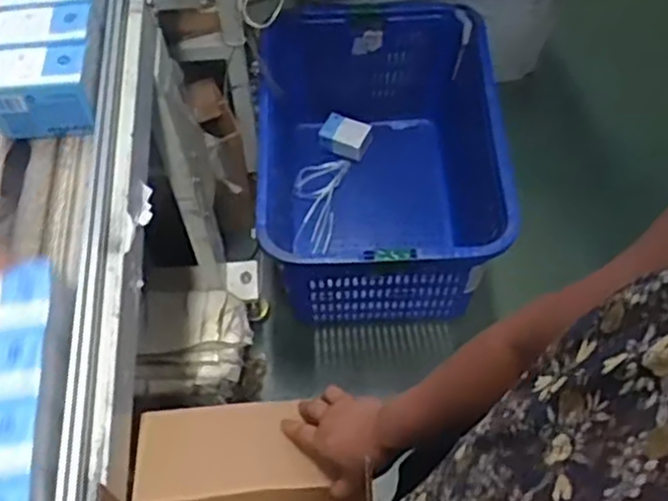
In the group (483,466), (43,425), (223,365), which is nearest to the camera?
(483,466)

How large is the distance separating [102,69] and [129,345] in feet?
1.084

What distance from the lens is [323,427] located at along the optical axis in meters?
0.765

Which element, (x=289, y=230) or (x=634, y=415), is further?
(x=289, y=230)

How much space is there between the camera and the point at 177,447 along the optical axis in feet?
2.540

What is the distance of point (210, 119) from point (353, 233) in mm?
483

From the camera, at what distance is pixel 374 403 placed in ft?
2.501

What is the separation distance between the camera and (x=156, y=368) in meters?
1.441

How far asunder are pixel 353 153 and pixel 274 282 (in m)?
0.484

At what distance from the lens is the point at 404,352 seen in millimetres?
1755

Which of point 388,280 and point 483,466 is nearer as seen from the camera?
point 483,466

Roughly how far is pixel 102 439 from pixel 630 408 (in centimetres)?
53.5

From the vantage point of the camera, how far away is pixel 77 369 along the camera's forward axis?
2.237 ft

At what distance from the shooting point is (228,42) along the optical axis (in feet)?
4.897

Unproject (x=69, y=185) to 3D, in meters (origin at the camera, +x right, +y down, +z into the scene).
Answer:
(-0.306, -0.075, 0.838)

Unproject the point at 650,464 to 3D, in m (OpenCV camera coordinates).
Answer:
(0.109, 0.074, 0.257)

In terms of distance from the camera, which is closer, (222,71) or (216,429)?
(216,429)

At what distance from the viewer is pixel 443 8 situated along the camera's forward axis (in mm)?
1867

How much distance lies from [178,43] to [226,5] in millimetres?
133

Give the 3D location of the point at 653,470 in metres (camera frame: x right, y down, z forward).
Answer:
(0.110, 0.075, 0.255)

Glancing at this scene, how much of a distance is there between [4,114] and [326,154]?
48.57 inches

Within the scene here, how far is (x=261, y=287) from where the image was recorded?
173.3 centimetres

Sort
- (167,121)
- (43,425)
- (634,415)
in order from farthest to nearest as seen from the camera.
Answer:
(167,121) > (43,425) > (634,415)
